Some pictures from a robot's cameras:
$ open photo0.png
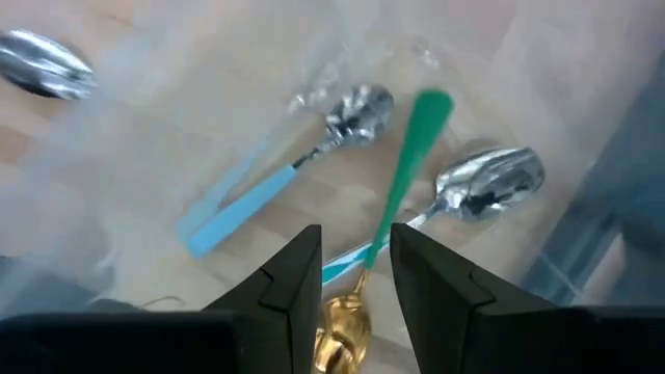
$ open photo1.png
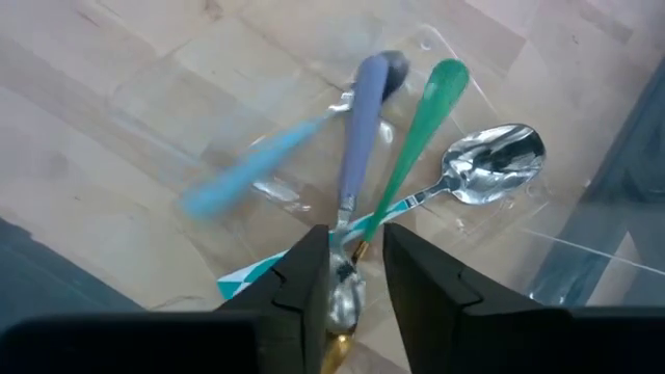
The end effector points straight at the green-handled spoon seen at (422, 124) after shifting 2 inches to the right and 1 inch up.
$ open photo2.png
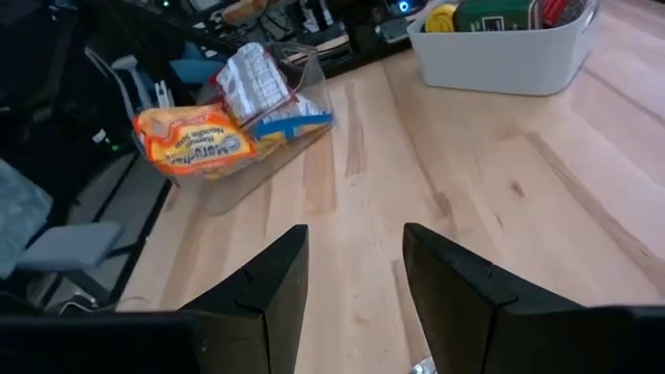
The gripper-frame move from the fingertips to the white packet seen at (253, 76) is 5 inches to the left, 1 inch up and 15 inches forward.
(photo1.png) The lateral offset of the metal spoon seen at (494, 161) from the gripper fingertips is 4 inches to the right.
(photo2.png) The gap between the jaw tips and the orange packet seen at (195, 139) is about 14 inches.
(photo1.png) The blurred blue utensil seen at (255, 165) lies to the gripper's left.
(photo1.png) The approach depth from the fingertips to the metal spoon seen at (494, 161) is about 4 inches.
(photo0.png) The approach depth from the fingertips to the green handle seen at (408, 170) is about 4 inches.
